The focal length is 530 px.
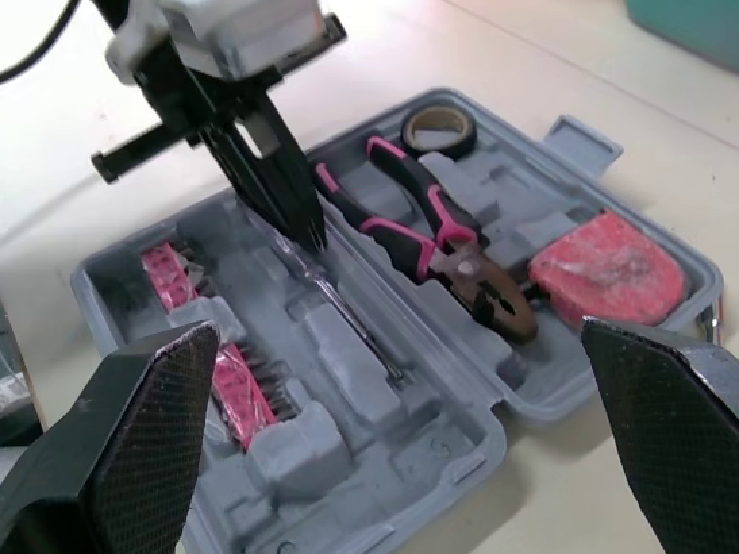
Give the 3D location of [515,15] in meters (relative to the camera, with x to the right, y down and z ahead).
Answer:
(0.117, -0.211, 0.432)

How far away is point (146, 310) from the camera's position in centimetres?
26.4

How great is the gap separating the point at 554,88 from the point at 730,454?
0.339 metres

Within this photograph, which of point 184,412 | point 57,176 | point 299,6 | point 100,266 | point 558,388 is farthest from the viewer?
point 57,176

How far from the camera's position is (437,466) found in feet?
0.643

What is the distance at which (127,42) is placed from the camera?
0.197 meters

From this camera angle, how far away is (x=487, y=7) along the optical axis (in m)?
0.445

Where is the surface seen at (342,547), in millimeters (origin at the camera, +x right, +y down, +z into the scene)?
(-10, 94, 178)

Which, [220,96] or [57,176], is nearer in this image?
[220,96]

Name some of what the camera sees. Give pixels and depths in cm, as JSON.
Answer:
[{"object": "black tape roll", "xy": [439, 131], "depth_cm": 32.4}, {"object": "red tape measure", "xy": [603, 269], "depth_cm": 23.3}]

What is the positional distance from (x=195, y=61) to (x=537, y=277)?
0.543ft

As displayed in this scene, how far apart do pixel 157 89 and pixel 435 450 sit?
18.1 cm

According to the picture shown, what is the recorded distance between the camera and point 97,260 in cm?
26.8

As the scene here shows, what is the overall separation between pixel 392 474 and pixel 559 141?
19.8 cm

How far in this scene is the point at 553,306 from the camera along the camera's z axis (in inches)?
9.27

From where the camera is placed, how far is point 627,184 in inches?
11.56

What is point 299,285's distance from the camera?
0.263 meters

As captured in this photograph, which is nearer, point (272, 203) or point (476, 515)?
point (476, 515)
